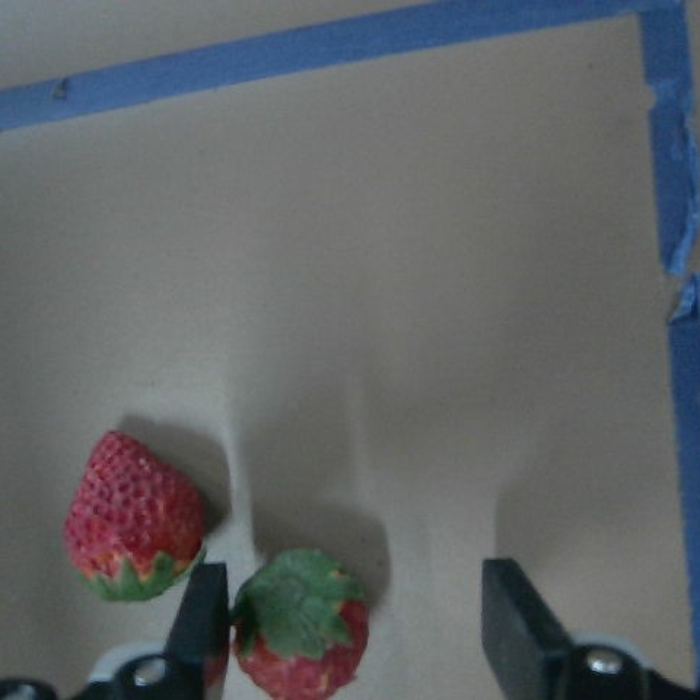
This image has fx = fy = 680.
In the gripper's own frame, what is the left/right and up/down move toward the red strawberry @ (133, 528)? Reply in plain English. To point right at the red strawberry @ (133, 528), I need to shift 49 mm to the left and 21 mm up.
